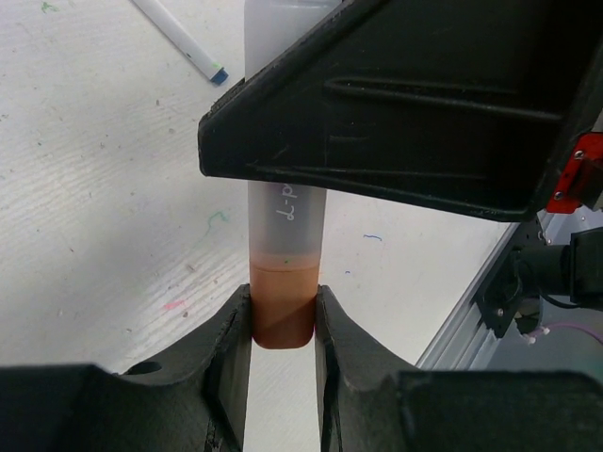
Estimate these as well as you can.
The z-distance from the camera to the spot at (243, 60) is 27 centimetres.
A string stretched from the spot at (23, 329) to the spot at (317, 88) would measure 19 centimetres.
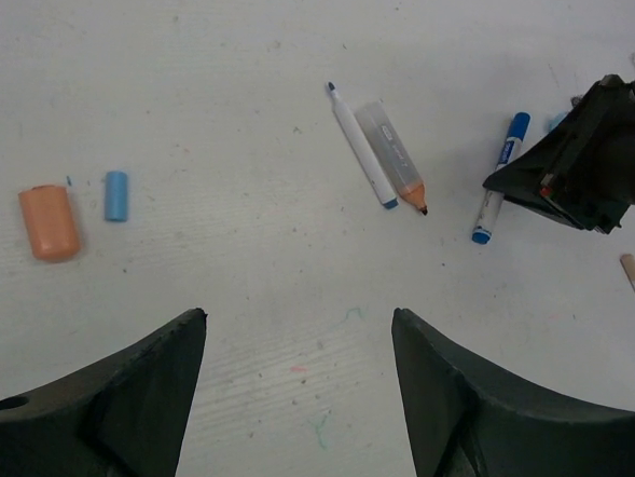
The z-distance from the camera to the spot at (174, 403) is 11 centimetres.
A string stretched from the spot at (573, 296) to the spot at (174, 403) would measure 44 centimetres.
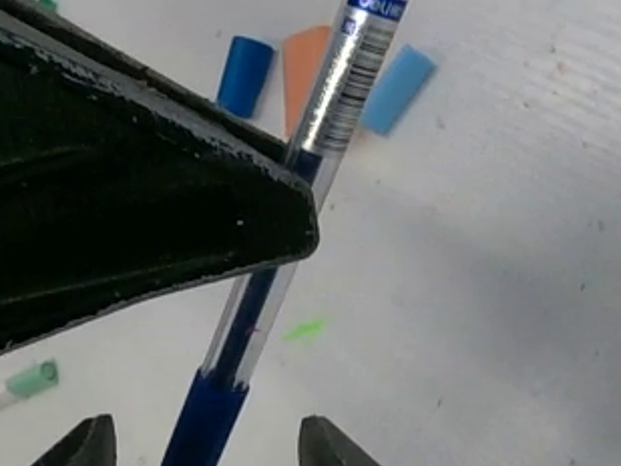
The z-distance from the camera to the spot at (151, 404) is 34 centimetres.
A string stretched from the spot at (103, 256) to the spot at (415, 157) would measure 18 centimetres.
